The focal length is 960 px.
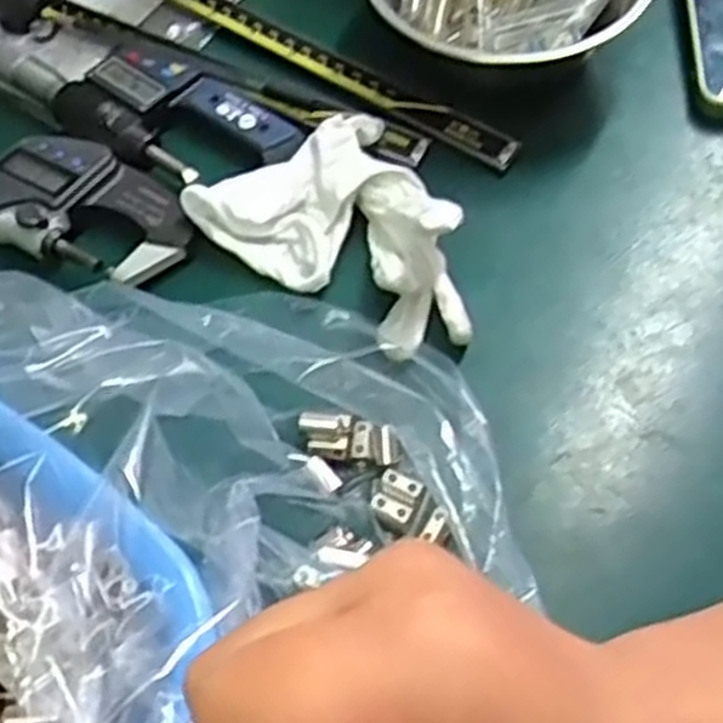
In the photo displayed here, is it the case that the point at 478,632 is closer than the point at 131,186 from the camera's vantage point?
Yes

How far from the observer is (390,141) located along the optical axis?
0.426 m

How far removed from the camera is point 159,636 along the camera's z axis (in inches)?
9.82

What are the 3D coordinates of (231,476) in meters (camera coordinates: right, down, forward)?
(-0.041, 0.036, 0.304)

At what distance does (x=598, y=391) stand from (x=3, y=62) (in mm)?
309

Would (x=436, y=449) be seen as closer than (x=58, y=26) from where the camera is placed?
Yes

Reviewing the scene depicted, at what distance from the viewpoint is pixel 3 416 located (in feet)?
0.953

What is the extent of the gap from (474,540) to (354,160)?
0.546 feet

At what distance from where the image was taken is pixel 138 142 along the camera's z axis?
42.0 cm

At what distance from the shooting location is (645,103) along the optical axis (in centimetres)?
42.8

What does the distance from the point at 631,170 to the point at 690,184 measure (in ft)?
0.088

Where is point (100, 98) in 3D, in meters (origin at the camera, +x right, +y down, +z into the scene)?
(-0.117, -0.117, 0.429)

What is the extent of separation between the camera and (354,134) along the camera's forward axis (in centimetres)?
40.0

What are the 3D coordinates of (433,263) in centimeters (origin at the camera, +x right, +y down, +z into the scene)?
(2.8, -3.8, 37.5)

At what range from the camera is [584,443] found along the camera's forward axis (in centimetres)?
34.9

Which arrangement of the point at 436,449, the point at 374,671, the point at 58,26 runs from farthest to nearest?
the point at 58,26
the point at 436,449
the point at 374,671

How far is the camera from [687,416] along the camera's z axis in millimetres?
351

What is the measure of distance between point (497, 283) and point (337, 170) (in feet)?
0.264

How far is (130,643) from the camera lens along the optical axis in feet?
0.815

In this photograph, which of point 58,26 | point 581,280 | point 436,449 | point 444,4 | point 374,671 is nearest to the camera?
point 374,671

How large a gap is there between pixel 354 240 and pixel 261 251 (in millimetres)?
39

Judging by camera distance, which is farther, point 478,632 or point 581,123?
point 581,123

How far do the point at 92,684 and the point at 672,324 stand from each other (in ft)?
0.810
